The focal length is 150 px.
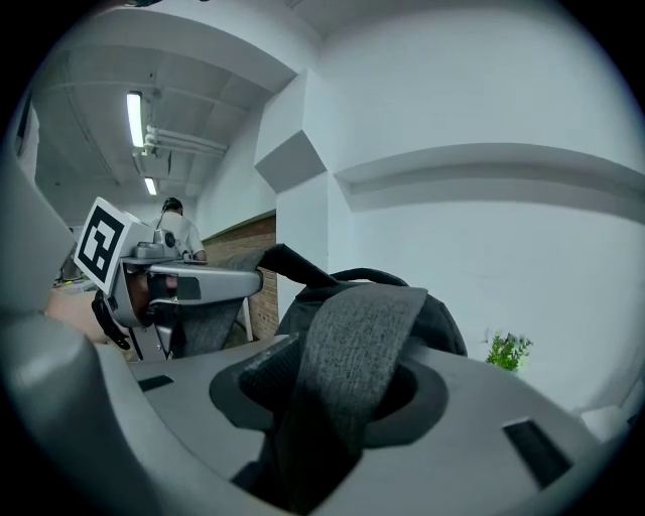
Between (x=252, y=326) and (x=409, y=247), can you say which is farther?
(x=252, y=326)

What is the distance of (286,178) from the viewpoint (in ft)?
2.51

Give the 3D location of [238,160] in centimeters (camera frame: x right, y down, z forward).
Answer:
(-106.2, -124.1, 158.2)

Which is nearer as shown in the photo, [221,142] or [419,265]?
[419,265]

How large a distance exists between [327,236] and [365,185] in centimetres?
32.9

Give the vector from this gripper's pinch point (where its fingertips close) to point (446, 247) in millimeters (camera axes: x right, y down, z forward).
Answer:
(490, -97, 386)

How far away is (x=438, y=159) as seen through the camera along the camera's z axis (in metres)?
0.42

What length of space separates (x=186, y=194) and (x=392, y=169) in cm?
631.3

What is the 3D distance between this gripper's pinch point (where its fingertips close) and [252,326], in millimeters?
2270

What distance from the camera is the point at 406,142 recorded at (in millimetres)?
429

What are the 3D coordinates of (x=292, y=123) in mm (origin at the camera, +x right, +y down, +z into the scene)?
(-133, -608, 542)

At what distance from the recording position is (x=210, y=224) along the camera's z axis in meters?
2.54

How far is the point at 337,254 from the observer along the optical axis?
27.91 inches

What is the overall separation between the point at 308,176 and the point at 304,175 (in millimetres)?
23

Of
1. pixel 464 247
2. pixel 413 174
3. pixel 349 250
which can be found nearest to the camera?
pixel 464 247

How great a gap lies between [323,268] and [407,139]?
24.59 inches

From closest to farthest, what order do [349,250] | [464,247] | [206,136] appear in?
[464,247], [349,250], [206,136]

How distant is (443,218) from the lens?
49.0cm

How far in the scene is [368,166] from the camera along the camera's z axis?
1.841 feet

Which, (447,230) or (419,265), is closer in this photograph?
(447,230)

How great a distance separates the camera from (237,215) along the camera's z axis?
1.56 meters

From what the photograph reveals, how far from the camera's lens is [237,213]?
1.55 m

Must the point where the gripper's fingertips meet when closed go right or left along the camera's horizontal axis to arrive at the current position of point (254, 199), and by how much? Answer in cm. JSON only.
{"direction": "left", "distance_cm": 61.0}

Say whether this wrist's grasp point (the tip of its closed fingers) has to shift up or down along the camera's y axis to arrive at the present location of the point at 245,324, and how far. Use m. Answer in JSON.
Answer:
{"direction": "down", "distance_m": 0.885}

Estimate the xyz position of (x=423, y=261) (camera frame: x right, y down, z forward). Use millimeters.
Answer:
(415, 11, 556)

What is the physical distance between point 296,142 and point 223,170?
2310mm

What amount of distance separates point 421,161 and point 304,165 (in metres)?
0.50
